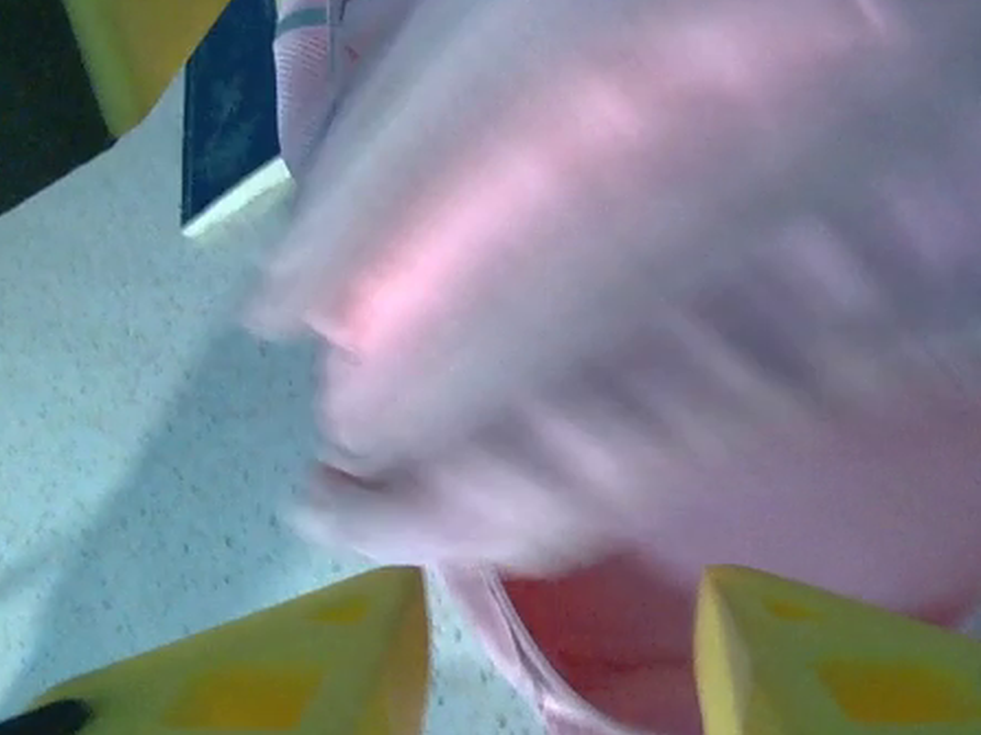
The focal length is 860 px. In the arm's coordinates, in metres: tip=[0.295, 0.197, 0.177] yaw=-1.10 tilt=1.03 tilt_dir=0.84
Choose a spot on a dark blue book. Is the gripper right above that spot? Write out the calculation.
Dark blue book: pixel (231, 163)
Going straight down, the gripper lands at: (897, 671)
Gap right in the image: about -0.290 m
Gap up in the image: about 0.257 m
Image right, in the arm's axes = (cos(yaw), sin(yaw)) = (cos(-1.10), sin(-1.10)) = (0.454, -0.891)
Image up, in the arm's axes = (-sin(yaw), cos(yaw)) = (0.891, 0.454)
Move = gap right * image right + gap up * image up = -0.290 * (0.454, -0.891) + 0.257 * (0.891, 0.454) = (0.097, 0.375) m
New position = tip + move = (0.295, 0.197) + (0.097, 0.375) = (0.392, 0.572) m
Distance to move = sqrt(0.097^2 + 0.375^2) = 0.387 m
Lined up (within 0.02 m)? 0.387 >= 0.02, so no
